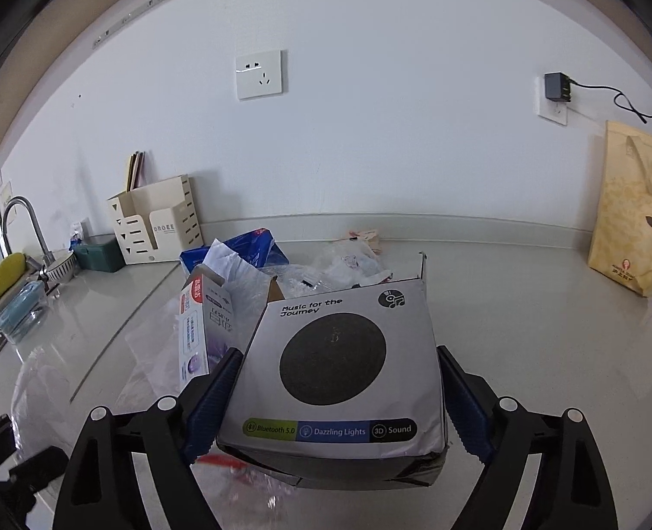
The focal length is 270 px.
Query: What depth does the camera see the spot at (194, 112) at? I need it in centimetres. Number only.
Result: 42.6
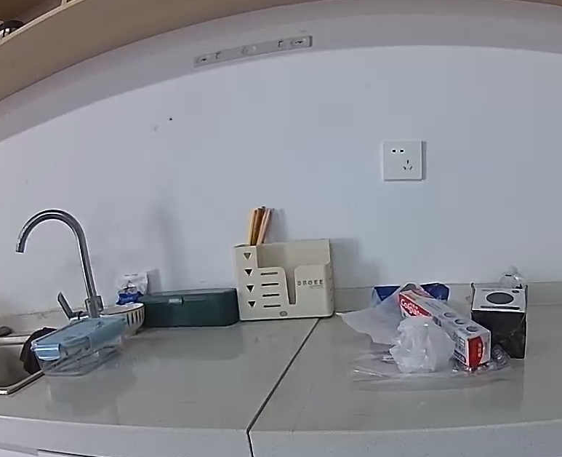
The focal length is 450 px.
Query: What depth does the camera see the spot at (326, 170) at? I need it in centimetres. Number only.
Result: 103.4
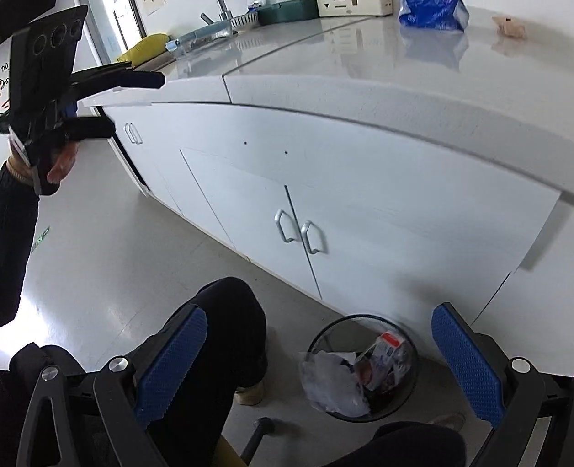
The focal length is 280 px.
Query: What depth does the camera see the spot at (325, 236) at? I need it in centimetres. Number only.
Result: 55.5
